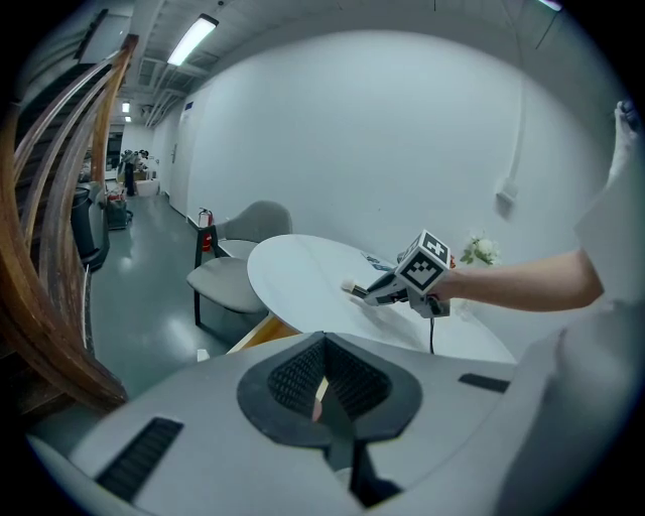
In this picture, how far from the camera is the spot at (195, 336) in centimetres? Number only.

74.3

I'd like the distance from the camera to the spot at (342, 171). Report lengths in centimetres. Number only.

73.7

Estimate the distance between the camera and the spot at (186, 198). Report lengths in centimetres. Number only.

173.2

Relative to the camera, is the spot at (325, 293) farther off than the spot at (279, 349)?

yes

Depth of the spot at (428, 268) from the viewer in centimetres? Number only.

21.3

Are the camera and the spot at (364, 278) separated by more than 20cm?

yes

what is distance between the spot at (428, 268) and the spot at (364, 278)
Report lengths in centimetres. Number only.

29.9

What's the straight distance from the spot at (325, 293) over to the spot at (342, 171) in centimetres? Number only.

66.2

